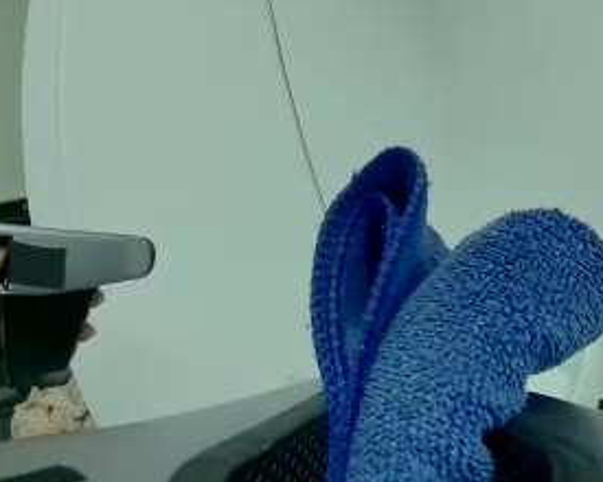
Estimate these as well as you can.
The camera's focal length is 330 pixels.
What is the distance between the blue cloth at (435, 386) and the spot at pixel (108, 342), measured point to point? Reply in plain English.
They're about 109.0 centimetres apart.
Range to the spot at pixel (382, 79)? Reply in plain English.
129.5 centimetres or so.
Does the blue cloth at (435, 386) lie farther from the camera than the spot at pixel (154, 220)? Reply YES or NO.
NO
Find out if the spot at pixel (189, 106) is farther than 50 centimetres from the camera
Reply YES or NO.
YES
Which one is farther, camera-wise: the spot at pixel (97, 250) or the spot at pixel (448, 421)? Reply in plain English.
The spot at pixel (97, 250), by depth.
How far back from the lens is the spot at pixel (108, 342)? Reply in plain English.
The camera is 93.6 centimetres from the spot at pixel (108, 342).
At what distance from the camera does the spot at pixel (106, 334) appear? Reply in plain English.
It's 93.4 centimetres away.
